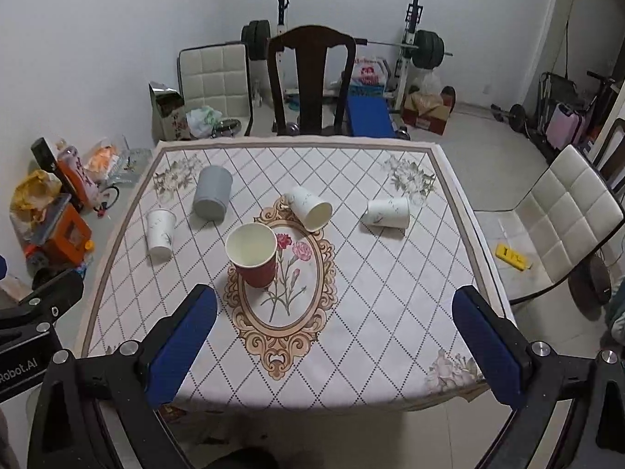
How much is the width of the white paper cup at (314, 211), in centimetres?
6.2 cm
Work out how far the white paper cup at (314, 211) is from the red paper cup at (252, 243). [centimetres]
16.1 cm
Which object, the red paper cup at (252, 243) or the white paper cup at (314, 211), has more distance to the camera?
the white paper cup
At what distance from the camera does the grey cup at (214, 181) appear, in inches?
23.5 in
